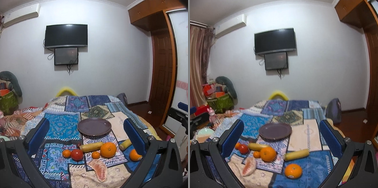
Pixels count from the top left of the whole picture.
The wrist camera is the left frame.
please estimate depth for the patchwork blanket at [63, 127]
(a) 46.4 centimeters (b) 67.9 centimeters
(a)
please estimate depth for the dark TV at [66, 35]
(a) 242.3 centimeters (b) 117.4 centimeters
(b)
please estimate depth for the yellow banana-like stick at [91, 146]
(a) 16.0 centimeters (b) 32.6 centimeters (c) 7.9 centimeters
(b)
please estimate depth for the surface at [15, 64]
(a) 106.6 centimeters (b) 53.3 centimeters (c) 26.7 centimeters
(a)
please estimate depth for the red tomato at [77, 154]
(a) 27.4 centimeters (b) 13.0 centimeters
(a)
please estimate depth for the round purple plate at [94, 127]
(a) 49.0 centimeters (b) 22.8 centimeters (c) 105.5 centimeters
(a)
